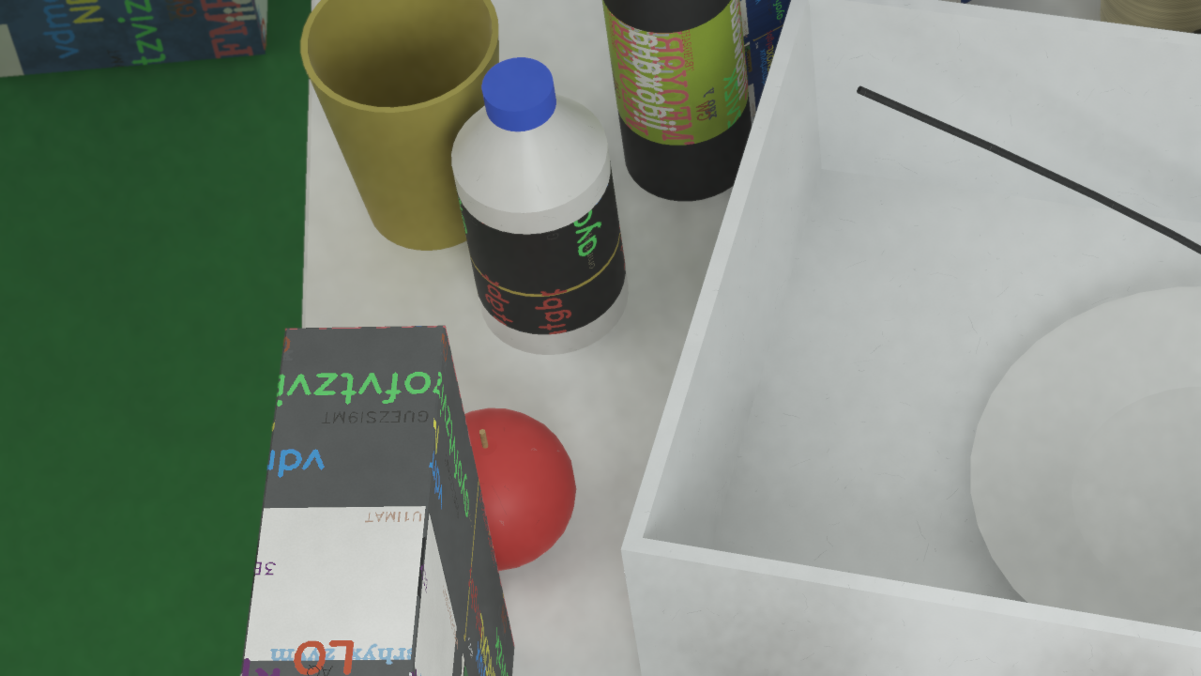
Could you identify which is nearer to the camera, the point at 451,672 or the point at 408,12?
the point at 451,672

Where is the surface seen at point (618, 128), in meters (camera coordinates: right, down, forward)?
(0.009, -0.098, 1.671)

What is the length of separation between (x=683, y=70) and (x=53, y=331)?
4.152 feet

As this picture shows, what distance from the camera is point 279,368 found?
270.2 centimetres

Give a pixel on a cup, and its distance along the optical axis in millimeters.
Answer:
[399, 73], 1634 millimeters

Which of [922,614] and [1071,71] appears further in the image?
[1071,71]

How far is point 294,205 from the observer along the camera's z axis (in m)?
2.798

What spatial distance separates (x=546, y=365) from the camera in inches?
62.65

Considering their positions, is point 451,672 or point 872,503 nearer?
point 451,672

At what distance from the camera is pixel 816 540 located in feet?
4.980

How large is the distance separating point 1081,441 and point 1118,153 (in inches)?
5.35

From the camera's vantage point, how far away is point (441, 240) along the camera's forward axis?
1.631 m

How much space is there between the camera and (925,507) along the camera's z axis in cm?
152.3

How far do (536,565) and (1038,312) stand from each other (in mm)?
250

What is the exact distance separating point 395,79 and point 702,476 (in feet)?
0.887

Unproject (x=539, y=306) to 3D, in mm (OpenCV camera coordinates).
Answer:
(-26, -14, 1566)

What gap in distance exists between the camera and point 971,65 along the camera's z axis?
1.556m

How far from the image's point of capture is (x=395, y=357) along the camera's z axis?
1.320 metres
